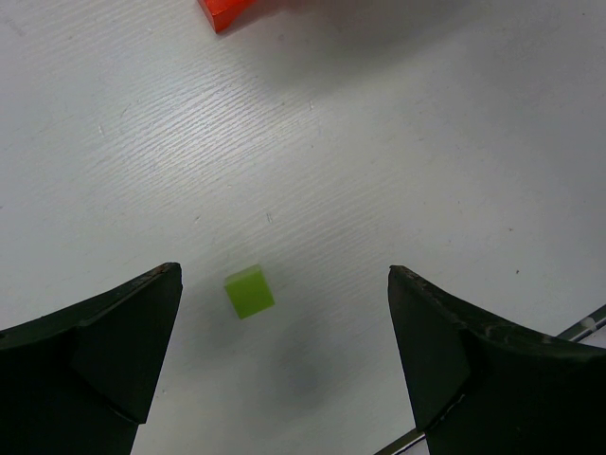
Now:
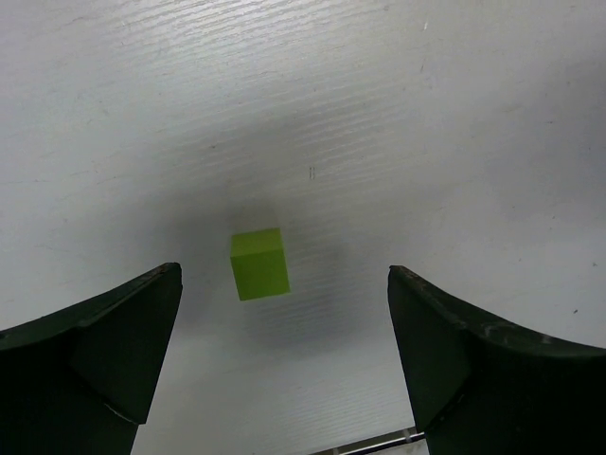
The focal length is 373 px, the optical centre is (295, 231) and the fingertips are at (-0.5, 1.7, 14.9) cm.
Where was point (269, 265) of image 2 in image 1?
[255, 285]
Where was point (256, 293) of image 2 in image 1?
[250, 311]
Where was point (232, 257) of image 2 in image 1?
[226, 286]
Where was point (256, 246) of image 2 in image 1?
[242, 276]
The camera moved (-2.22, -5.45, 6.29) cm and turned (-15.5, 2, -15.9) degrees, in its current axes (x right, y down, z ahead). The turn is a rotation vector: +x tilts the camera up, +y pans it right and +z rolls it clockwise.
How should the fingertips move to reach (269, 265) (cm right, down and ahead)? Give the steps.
In image 1: (255, 285)
Lens distortion: small
Corrected for the turn = (255, 285) rotated by (15.5, -2, 15.9) degrees = (242, 170)
Disparity in y = 170 - 265 = -95 px
Pixels from centre = 170 - 231 = -61 px
Depth = (focal length * move down - pixels from centre * move ahead) / disparity = (373 * (-5.45) - (-61) * 6.29) / (-95) = (-2032.85 - (-383.69)) / (-95) = -1649.16 / (-95) = 17.4 cm
Right of the camera = (x - centre x) * depth / focal length = (269 - 295) * 17.4 / 373 = -1.2 cm
Down from the camera = (y - centre y) * depth / focal length = (265 - 231) * 17.4 / 373 = 1.6 cm
From the fingertips = (right, down, depth) - fingertips = (-1.2, 1.6, 17.4) - (-0.5, 1.7, 14.9) = (-0.7, -0.1, 2.5) cm
Is that point where the fingertips would close? no
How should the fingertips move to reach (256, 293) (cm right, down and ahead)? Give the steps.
In image 1: (250, 311)
Lens distortion: small
Corrected for the turn = (250, 311) rotated by (15.5, -2, 15.9) degrees = (232, 193)
Disparity in y = 193 - 293 = -100 px
Pixels from centre = 193 - 231 = -38 px
Depth = (focal length * move down - pixels from centre * move ahead) / disparity = (373 * (-5.45) - (-38) * 6.29) / (-100) = (-2032.85 - (-239.02)) / (-100) = -1793.83 / (-100) = 17.9 cm
Right of the camera = (x - centre x) * depth / focal length = (256 - 295) * 17.9 / 373 = -1.9 cm
Down from the camera = (y - centre y) * depth / focal length = (293 - 231) * 17.9 / 373 = 3.0 cm
From the fingertips = (right, down, depth) - fingertips = (-1.9, 3.0, 17.9) - (-0.5, 1.7, 14.9) = (-1.4, 1.3, 3.0) cm
Is that point where the fingertips would close? no
